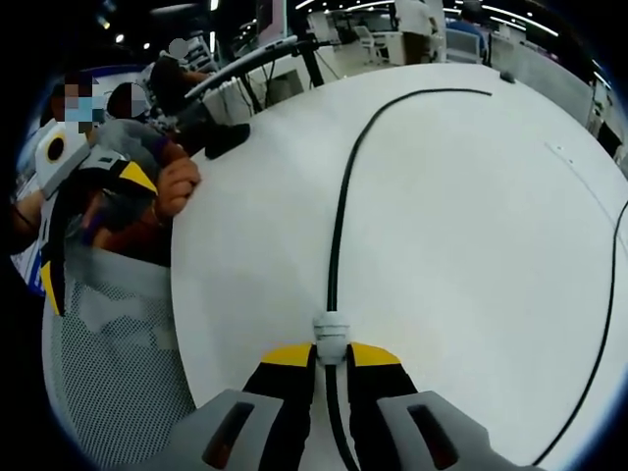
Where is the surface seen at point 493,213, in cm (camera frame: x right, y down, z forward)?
(16.0, -2.9, 14.5)

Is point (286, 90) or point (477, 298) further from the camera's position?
point (286, 90)

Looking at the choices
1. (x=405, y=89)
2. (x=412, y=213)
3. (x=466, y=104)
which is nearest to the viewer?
(x=412, y=213)

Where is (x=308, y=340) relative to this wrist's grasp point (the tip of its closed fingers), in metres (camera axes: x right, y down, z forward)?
(-0.014, 0.007, 0.012)

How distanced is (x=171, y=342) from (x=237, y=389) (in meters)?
0.12

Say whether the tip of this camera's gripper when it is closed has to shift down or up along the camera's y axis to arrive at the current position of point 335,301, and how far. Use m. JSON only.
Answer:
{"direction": "up", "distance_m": 0.022}

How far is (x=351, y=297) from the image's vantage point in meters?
0.15

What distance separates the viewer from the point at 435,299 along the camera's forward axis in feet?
0.42

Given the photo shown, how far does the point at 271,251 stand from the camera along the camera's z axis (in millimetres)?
185

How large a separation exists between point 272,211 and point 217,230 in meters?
0.07

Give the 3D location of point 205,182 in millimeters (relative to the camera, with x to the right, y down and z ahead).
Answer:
(-195, -103, 295)

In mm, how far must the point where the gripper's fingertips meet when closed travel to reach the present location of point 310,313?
28

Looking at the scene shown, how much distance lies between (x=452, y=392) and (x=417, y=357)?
1.56 inches

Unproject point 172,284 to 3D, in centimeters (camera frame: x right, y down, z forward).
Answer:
(-18.3, 4.8, 20.0)

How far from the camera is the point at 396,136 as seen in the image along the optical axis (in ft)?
0.76

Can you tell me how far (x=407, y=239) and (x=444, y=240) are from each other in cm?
3.1

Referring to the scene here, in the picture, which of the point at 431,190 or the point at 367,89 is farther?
the point at 367,89

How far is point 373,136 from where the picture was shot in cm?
24.0

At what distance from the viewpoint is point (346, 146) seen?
24.0 cm

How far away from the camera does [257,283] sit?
17.2 centimetres

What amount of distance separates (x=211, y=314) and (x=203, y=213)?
0.15 meters

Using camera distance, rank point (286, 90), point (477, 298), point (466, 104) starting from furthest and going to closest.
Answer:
point (286, 90), point (466, 104), point (477, 298)

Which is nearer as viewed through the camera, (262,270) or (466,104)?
(262,270)

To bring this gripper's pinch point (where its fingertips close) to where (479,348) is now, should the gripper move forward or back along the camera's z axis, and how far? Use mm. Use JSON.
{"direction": "back", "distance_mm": 26}

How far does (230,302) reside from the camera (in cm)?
16.8

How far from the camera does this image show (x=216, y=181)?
0.28 metres

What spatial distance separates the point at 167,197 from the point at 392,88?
46.5cm
